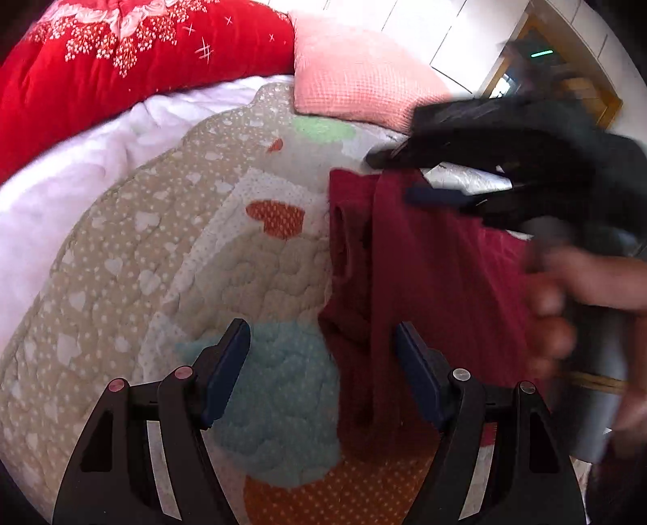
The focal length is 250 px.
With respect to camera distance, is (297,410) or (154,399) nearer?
(154,399)

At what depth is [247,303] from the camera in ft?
0.439

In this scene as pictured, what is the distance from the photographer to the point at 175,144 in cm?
18.7

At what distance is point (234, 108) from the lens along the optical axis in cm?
26.5

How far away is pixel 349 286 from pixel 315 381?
0.054 meters

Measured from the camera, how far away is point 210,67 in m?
0.262

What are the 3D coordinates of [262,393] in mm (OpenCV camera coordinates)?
(-30, 64, 107)

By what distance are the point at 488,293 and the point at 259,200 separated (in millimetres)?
199

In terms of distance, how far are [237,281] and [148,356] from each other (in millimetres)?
67

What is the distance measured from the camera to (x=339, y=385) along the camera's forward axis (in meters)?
0.121

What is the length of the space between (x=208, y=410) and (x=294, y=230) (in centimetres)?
13.8

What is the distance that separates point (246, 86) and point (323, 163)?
0.267 m

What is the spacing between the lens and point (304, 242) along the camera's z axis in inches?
6.93

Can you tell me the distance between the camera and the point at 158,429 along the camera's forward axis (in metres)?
0.076

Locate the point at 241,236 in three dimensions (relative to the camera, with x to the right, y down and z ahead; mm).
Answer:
(-55, -18, 160)

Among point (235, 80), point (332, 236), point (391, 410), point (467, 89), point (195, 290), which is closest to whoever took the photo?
point (391, 410)

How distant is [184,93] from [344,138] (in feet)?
0.882

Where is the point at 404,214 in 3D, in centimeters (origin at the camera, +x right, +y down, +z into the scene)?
(5.8, -3.4, 16.9)

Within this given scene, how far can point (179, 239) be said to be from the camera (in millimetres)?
139

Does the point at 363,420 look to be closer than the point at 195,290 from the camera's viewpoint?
Yes

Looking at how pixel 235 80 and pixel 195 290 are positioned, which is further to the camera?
pixel 235 80

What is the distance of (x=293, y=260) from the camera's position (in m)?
0.163

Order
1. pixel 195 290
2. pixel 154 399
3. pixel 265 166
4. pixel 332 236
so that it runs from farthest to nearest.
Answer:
pixel 265 166 > pixel 332 236 > pixel 195 290 > pixel 154 399
